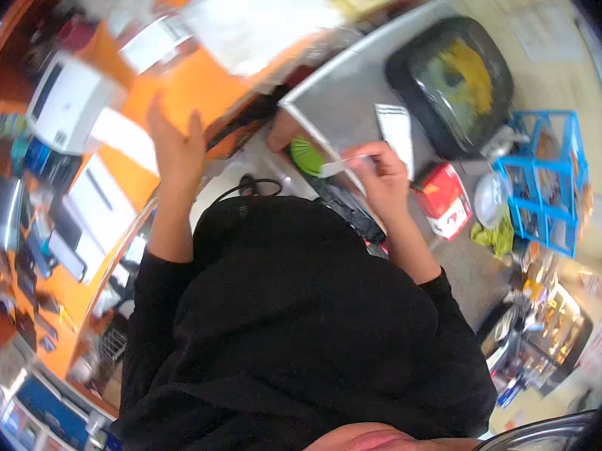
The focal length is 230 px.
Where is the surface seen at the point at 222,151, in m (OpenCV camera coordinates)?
(-0.358, -0.338, 0.984)

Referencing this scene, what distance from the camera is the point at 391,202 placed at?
0.284 m

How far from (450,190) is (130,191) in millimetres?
721

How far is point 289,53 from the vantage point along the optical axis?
39.7cm

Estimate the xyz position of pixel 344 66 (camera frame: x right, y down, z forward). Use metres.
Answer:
(0.099, -0.350, 0.421)

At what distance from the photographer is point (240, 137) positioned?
103.1cm

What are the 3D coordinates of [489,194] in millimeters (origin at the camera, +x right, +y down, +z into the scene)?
(597, -95, 552)

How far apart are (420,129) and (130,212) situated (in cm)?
70.1

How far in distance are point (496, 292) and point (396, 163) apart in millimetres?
909

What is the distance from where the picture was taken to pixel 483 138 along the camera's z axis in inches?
18.93

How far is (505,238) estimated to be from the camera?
2.021 ft

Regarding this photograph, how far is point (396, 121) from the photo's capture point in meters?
0.628

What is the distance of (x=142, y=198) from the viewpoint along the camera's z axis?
40.1 cm

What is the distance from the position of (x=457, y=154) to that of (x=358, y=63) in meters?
0.358

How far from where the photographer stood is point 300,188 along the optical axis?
125.2 cm

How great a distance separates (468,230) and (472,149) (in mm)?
247

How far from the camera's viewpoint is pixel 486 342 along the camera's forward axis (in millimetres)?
719
